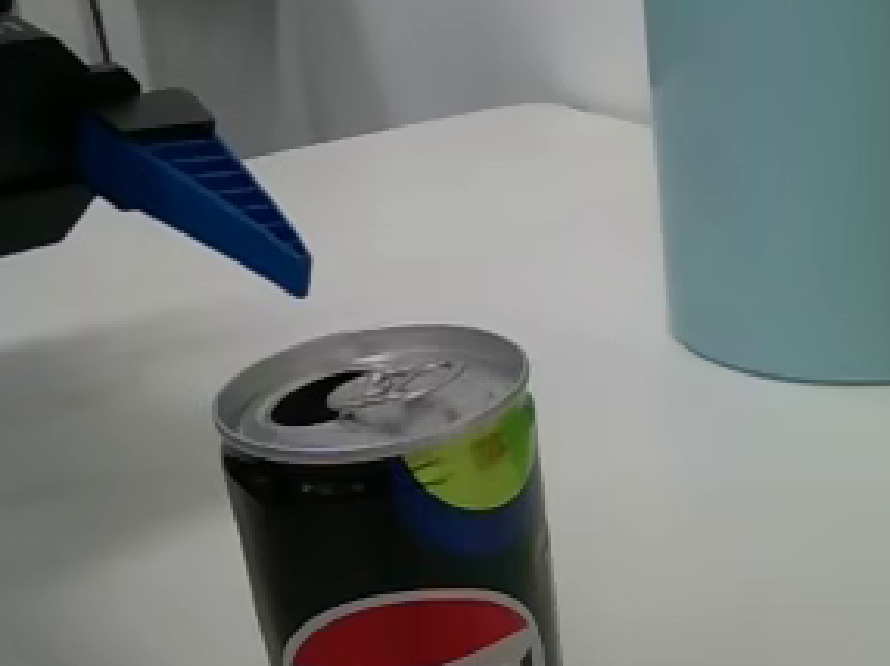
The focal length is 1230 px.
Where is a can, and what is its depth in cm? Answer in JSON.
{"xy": [393, 530], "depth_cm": 18.2}
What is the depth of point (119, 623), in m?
0.336
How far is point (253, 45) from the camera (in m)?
1.805
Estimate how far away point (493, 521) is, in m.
0.188
